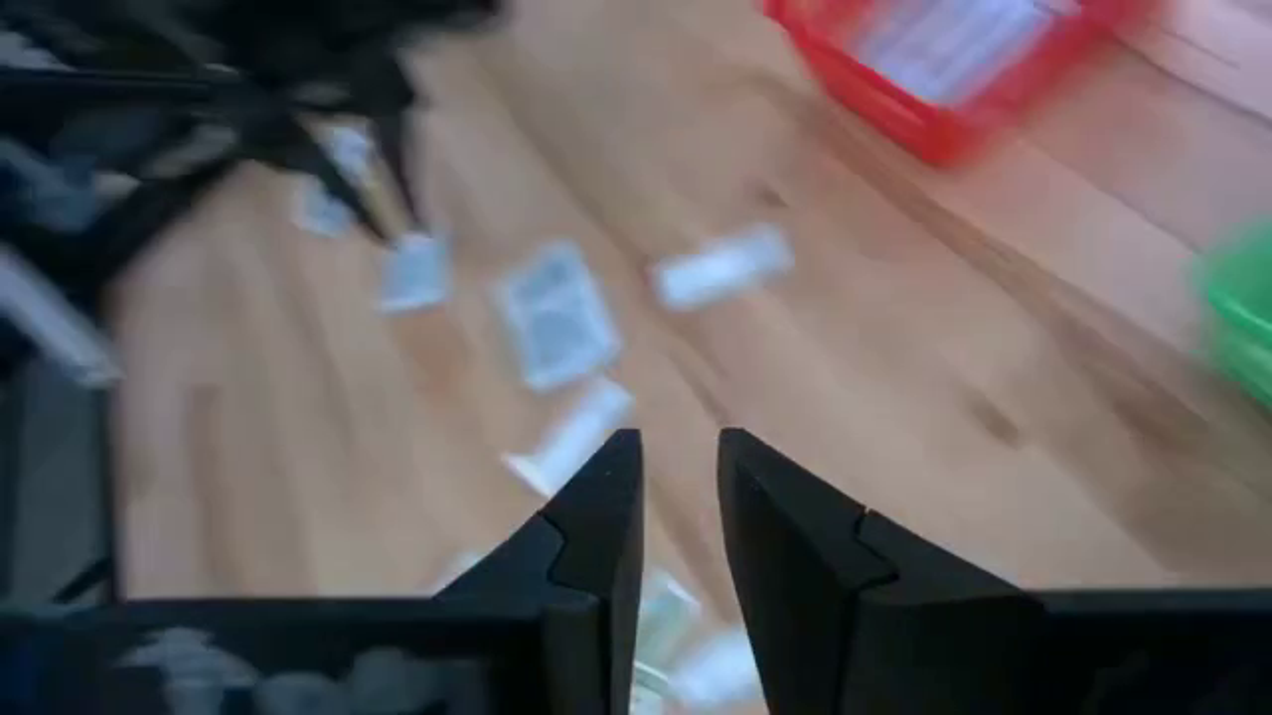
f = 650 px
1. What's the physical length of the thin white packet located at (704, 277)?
2.5 inches
